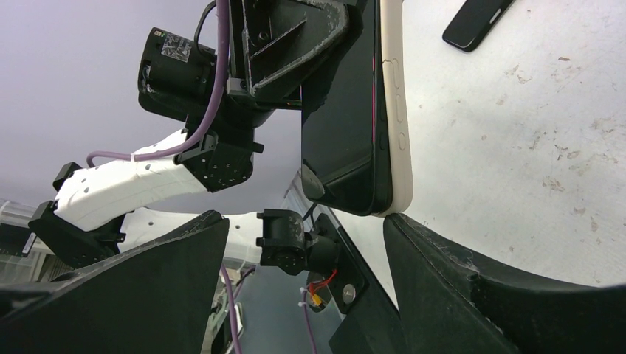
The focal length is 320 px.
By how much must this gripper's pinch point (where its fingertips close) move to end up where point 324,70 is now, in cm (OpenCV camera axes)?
(1.0, -7.4, 1.9)

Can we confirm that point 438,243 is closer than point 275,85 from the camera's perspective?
Yes

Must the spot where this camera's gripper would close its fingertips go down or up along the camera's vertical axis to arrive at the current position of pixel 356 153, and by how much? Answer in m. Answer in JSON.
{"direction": "up", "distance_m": 0.029}

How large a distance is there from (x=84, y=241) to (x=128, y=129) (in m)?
0.320

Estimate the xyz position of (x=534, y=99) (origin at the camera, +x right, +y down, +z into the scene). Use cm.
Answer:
(24.7, -8.5, 34.9)

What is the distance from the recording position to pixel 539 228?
305mm

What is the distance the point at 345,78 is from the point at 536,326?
4.91 inches

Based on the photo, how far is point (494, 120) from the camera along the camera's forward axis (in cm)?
38.4

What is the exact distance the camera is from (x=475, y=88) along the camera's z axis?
0.424m

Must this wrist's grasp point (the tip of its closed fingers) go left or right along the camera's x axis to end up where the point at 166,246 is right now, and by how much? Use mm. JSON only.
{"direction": "left", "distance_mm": 40}

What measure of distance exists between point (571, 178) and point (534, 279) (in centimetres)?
29.8

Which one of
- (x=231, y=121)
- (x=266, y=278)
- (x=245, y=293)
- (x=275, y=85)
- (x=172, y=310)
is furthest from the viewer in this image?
(x=245, y=293)

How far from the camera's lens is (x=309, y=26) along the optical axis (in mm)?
165

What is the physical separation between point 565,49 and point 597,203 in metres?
0.173

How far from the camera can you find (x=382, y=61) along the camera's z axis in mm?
131

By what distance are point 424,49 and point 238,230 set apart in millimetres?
430

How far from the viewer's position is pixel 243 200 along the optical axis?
0.803m

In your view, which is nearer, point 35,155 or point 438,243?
point 438,243

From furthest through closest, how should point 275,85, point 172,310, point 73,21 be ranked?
point 73,21
point 275,85
point 172,310

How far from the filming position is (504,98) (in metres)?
0.383

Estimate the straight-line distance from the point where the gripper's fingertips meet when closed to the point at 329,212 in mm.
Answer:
484

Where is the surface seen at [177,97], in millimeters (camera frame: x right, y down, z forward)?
(-113, -67, 271)

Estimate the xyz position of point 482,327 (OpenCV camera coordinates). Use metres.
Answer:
(0.036, 0.031, 0.066)

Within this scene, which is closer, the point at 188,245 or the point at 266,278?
the point at 188,245

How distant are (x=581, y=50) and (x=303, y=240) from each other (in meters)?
0.408

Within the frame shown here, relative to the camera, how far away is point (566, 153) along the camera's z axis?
0.305 m

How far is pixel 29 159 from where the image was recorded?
0.617 metres
